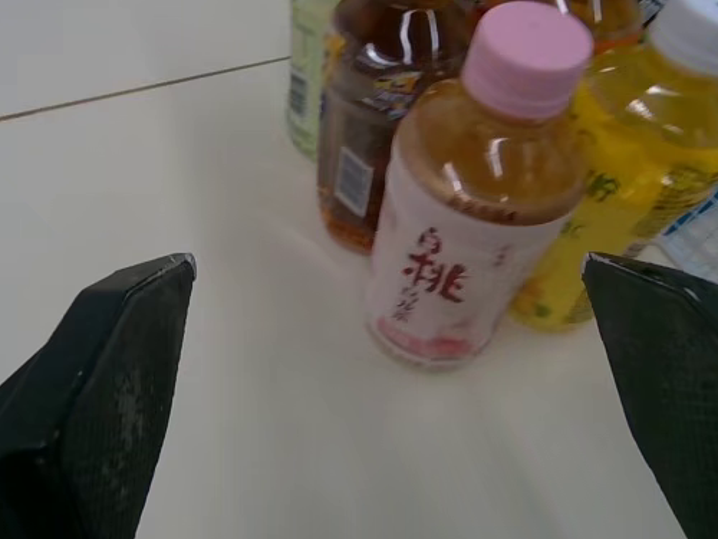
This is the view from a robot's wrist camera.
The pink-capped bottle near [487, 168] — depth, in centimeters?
16.3cm
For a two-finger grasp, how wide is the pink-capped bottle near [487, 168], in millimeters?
60mm
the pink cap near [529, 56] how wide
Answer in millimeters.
29mm
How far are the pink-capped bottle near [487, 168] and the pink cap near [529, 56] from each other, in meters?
0.034m
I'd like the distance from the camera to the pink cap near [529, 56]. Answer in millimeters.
142mm
